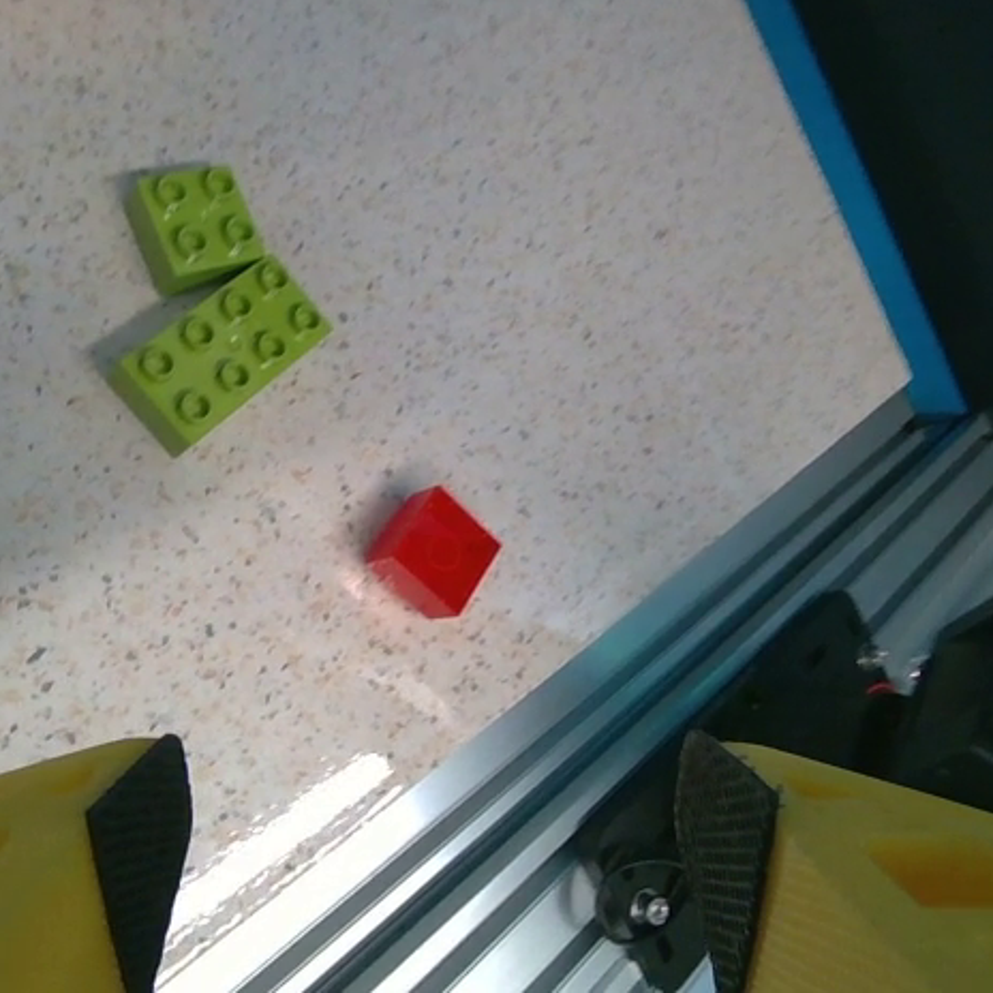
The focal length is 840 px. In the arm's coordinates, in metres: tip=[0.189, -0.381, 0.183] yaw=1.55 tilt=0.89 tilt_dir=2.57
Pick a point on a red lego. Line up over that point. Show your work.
Red lego: pixel (431, 553)
Going straight down, the gripper lands at: (108, 727)
Error right in the picture ≈ 0.090 m
Error up in the picture ≈ 0.055 m
Picture right, in the arm's axes = (cos(yaw), sin(yaw)) = (cos(1.55), sin(1.55)) = (0.021, 1.000)
Picture up, in the arm's axes = (-sin(yaw), cos(yaw)) = (-1.000, 0.021)
Move = error right × picture right + error up × picture up = 0.090 × (0.021, 1.000) + 0.055 × (-1.000, 0.021) = (-0.053, 0.091) m
Goal = tip + move = (0.189, -0.381) + (-0.053, 0.091) = (0.136, -0.290) m
Length of the move = √((-0.053)² + 0.091²) = 0.105 m
Lined up already (within 0.02 m)? 0.105 ≥ 0.02, so no
